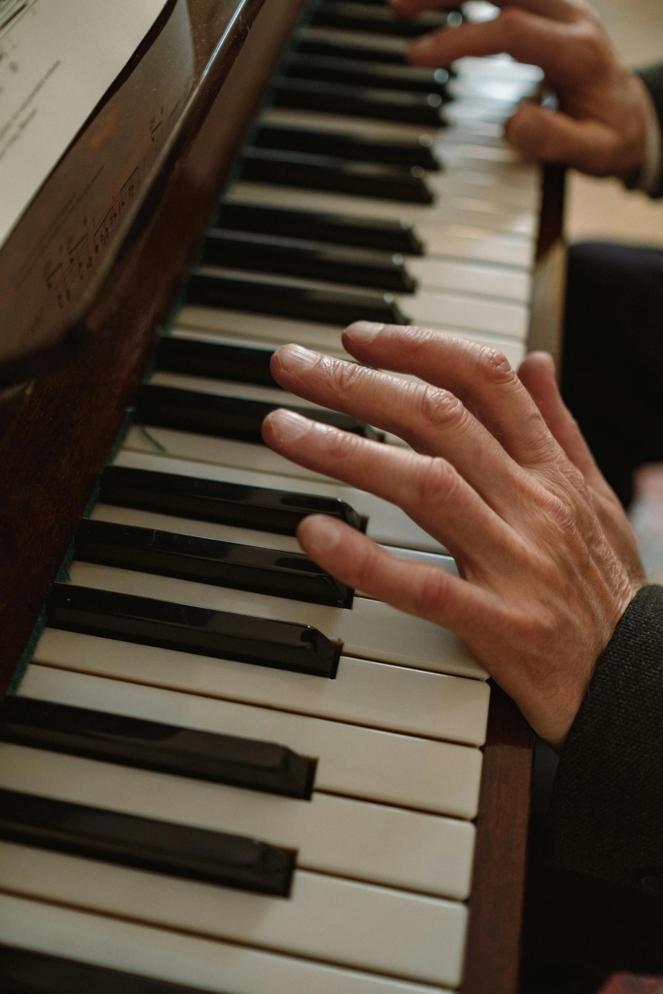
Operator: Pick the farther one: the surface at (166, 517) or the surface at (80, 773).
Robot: surface at (166, 517)
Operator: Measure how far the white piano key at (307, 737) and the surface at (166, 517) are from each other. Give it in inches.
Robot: 3.7
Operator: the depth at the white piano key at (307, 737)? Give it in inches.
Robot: 12.6
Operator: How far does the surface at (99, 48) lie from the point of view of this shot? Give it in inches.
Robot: 13.5
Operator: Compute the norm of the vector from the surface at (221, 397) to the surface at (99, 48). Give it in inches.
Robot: 5.0
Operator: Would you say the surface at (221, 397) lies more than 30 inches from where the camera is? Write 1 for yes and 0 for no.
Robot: 0
